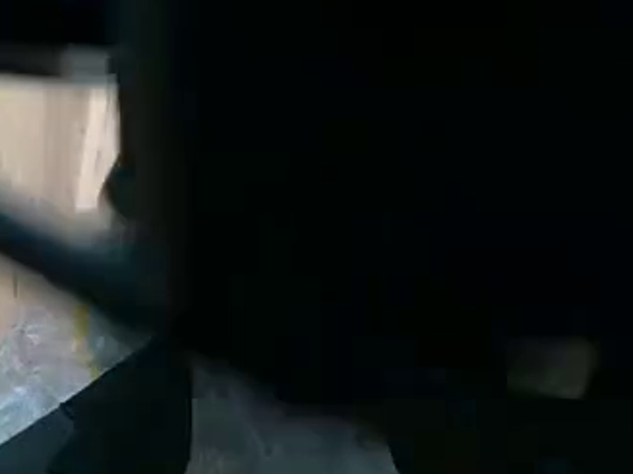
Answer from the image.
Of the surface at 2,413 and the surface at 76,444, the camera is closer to the surface at 76,444.
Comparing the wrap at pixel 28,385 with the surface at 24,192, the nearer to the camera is the wrap at pixel 28,385.
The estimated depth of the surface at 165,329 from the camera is 3.7 in.
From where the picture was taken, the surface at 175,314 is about 3.6 in away.
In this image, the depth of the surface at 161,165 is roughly 3.0 in.
